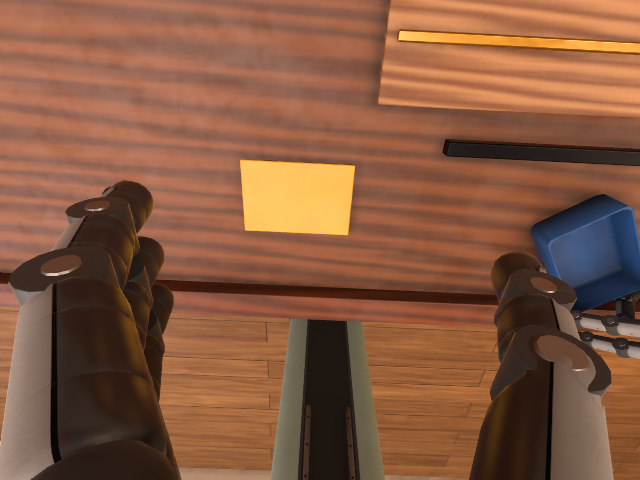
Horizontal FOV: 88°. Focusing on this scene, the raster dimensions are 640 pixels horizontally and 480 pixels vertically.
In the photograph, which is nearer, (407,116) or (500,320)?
(500,320)

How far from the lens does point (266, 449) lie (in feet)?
6.708

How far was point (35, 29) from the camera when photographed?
31.7 cm

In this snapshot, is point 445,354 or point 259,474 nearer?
point 445,354

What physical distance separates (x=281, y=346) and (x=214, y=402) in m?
0.589

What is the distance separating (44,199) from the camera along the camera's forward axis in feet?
1.320

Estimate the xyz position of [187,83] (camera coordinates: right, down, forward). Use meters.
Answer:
(-0.135, -0.160, 0.338)

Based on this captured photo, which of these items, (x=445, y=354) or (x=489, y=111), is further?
(x=445, y=354)

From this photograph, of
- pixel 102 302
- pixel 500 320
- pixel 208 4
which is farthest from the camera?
pixel 208 4

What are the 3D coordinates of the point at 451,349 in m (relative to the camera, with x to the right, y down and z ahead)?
(0.639, 0.532, 1.606)

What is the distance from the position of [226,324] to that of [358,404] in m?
0.932

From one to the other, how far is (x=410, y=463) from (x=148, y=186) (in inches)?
94.28

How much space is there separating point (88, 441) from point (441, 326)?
1.651m

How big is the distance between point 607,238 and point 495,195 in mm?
163

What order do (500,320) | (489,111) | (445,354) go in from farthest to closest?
1. (445,354)
2. (489,111)
3. (500,320)

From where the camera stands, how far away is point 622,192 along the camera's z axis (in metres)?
0.389

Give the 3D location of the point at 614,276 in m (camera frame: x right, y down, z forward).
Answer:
(0.387, 0.048, 0.434)

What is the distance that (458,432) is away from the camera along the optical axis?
1935mm

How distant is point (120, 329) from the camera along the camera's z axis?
2.29 inches

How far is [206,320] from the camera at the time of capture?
1533 millimetres

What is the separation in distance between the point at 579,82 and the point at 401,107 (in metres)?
0.169

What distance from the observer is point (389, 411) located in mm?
1847

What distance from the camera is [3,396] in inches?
71.76
